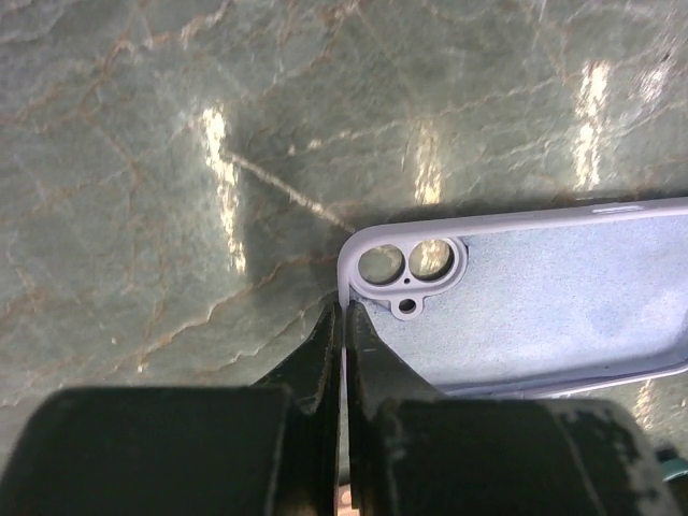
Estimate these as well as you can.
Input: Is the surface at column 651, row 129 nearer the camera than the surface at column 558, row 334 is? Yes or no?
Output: yes
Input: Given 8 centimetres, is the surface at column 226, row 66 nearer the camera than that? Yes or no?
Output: no
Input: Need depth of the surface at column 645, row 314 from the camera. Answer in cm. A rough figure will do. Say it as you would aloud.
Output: seventeen centimetres
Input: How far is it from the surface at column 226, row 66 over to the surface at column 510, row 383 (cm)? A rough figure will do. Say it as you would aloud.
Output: sixteen centimetres
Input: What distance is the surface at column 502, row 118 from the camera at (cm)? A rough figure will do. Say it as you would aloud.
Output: thirteen centimetres
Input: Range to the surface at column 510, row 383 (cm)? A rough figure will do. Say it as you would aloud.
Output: eighteen centimetres
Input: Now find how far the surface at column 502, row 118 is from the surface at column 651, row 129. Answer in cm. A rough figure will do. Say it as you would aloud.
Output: five centimetres
